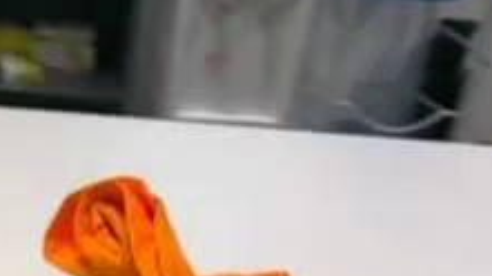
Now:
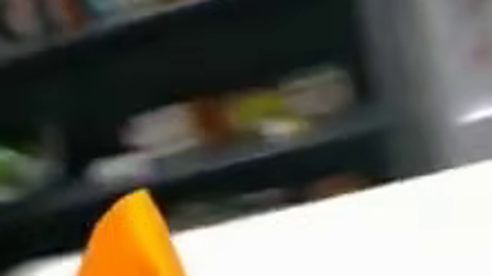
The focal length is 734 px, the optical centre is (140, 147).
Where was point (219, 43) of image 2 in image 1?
out of view
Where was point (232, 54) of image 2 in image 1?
out of view
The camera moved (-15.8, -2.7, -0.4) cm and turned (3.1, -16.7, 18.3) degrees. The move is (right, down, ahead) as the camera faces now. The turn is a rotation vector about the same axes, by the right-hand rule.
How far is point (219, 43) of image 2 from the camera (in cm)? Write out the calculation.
Same point in image 1: out of view, so can't triangulate
Depth ≈ 189.2 cm
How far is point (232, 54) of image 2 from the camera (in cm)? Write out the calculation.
Same point in image 1: out of view, so can't triangulate
Depth ≈ 190.1 cm
